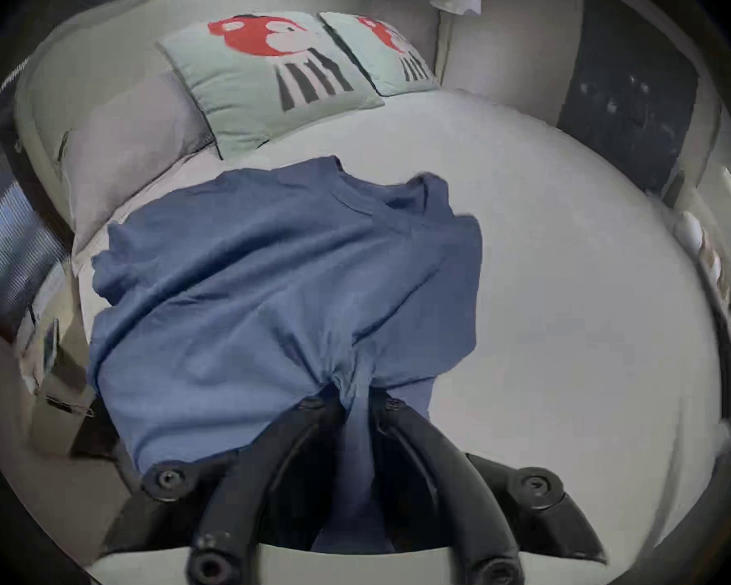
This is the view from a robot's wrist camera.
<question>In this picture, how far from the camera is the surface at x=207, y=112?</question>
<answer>26 cm.</answer>
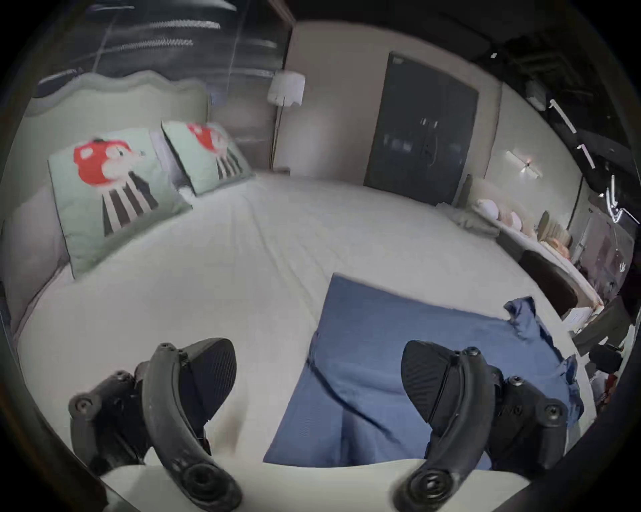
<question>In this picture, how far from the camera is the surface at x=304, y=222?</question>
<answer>53 cm.</answer>
